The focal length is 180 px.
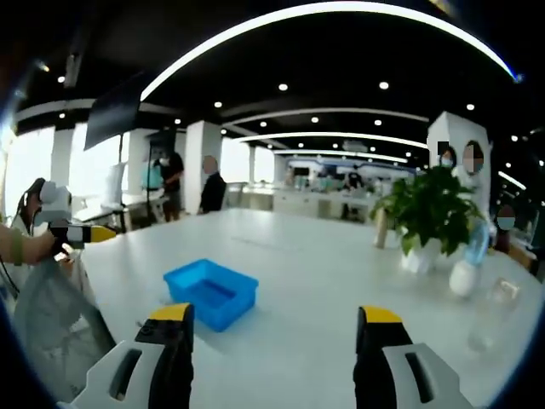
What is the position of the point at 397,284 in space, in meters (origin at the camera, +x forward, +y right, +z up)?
(0.376, 0.325, -0.174)

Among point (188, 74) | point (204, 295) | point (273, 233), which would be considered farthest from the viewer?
point (188, 74)

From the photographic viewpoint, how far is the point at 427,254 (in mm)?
397

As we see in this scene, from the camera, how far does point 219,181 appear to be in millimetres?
2004

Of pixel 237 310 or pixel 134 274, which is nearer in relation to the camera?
pixel 237 310

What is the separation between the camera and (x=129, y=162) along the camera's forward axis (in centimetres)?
295.7

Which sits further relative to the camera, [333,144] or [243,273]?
[333,144]

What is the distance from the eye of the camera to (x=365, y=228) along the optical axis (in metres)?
0.879

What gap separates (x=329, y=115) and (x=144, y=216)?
164.51 inches

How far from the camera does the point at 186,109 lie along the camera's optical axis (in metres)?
2.990

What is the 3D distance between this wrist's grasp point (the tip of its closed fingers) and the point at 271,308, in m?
0.223

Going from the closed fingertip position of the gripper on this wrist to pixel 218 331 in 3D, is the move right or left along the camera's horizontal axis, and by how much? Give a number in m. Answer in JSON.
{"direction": "left", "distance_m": 0.096}

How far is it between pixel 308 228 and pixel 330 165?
4321mm

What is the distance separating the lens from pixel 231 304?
0.262 metres

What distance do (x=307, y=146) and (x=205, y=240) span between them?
15.615ft

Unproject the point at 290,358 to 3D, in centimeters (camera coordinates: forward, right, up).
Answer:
(20.4, 2.3, -20.2)

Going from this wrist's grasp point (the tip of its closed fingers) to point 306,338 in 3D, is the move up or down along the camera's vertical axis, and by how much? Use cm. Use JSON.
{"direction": "down", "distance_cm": 13.2}

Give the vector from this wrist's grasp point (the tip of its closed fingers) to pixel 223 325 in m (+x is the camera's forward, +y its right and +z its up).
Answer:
(0.124, -0.088, -0.113)

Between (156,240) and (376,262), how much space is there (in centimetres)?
78.1

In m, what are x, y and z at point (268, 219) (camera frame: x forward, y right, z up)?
(0.966, -0.032, -0.005)

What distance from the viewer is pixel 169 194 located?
2302mm

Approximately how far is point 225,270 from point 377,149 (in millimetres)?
5262

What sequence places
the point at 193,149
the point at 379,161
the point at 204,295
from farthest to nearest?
the point at 379,161, the point at 193,149, the point at 204,295

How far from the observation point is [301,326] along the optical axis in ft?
0.884

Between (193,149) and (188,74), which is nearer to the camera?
(188,74)

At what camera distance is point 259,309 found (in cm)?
31.0

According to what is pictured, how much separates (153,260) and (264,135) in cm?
468.9
